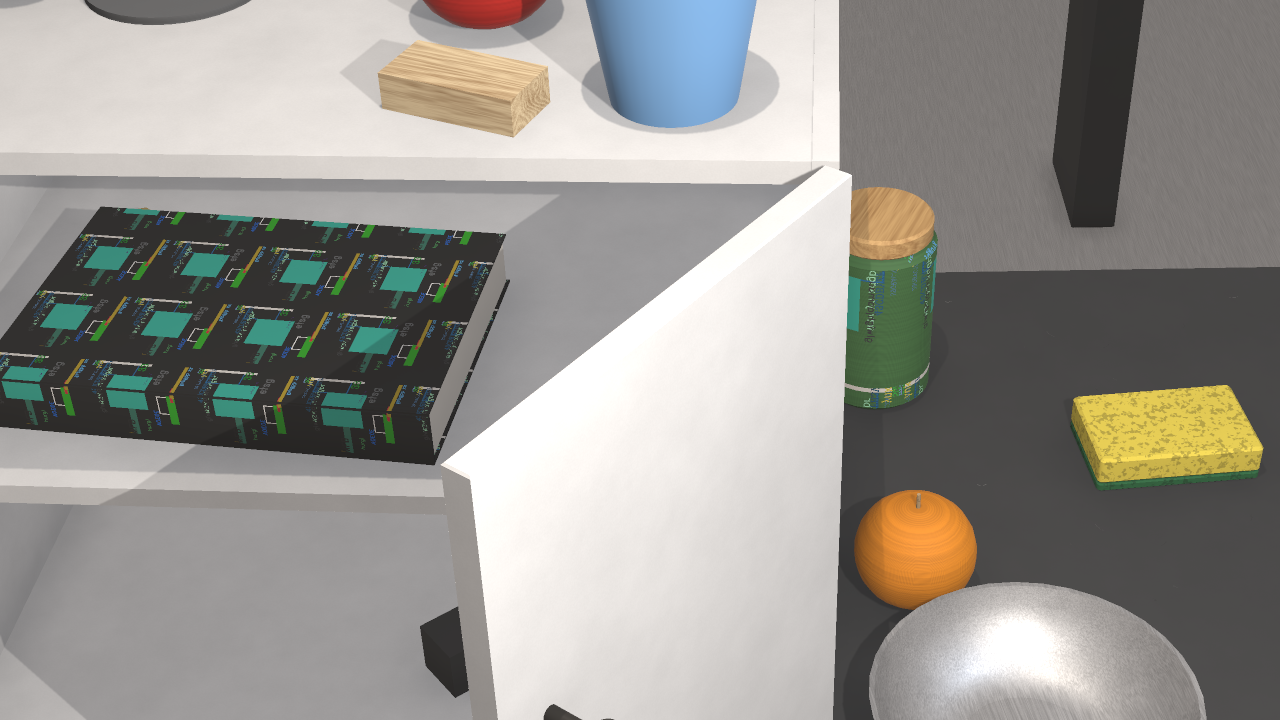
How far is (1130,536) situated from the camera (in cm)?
122.0

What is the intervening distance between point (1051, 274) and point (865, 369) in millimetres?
233

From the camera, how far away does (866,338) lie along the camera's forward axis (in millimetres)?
1292

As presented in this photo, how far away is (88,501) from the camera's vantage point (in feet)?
3.202

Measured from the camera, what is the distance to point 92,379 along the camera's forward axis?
99.0cm

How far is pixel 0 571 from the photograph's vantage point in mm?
1151

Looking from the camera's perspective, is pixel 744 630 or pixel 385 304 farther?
pixel 385 304

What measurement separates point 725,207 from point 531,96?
1.072ft

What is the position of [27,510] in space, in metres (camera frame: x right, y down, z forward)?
(-0.382, 0.094, 1.190)

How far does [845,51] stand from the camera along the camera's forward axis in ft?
11.238

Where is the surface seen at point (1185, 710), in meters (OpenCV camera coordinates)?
(0.301, 0.194, 1.054)

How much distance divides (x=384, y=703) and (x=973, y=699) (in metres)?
0.342

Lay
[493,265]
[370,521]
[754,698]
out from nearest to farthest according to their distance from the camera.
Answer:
[754,698] < [493,265] < [370,521]

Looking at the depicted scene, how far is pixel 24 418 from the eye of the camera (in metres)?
1.006

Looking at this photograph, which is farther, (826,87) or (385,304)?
(385,304)

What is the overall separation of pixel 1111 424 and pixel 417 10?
573 mm

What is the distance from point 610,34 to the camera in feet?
2.710
